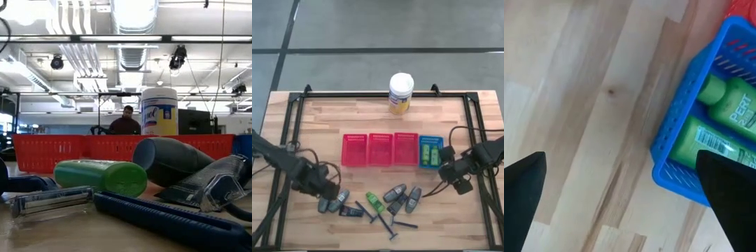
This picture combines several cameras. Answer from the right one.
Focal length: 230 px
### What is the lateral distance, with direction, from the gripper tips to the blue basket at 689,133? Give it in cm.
right by 5.4

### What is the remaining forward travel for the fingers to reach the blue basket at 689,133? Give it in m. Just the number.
0.063

